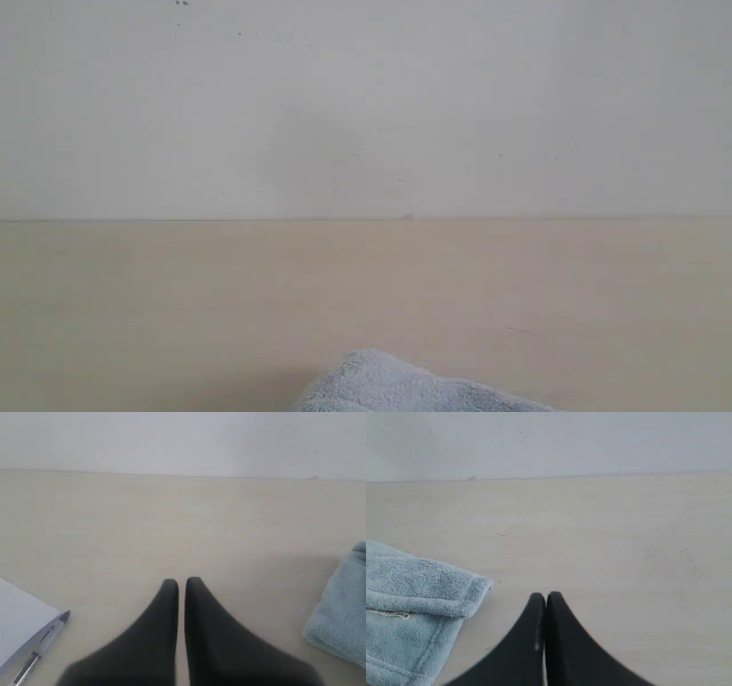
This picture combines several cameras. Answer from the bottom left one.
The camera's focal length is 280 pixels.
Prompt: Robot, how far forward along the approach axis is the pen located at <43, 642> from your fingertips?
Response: 0.132 m

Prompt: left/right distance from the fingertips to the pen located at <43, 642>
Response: Left by 0.143 m

